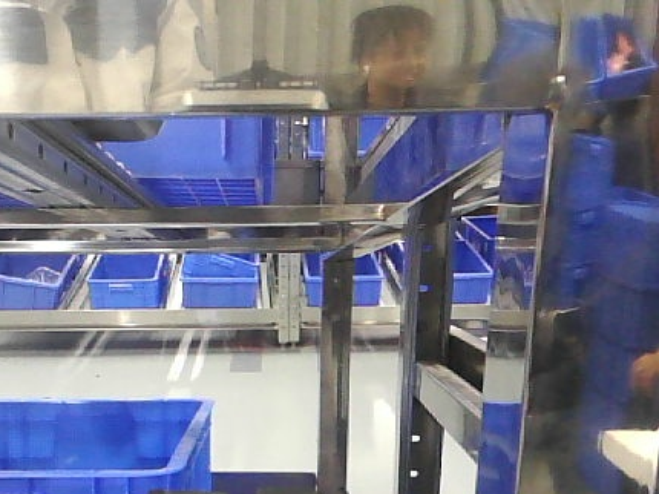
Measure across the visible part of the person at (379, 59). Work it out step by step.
Real size: about 2.0 cm
Edge pixels: (350, 49), (424, 74)
Size in the image = sqrt((424 - 350)^2 + (74 - 49)^2) = 78 px
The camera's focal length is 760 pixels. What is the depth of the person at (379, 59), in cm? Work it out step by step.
Depth = focal length * real size / size in the image = 760 * 2.0 / 78 = 19.5 cm
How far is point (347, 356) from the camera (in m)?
1.014
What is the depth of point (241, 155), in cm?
63.0
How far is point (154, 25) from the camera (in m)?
0.188
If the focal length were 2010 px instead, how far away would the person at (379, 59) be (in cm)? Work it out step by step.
Depth = focal length * real size / size in the image = 2010 * 2.0 / 78 = 51.5 cm
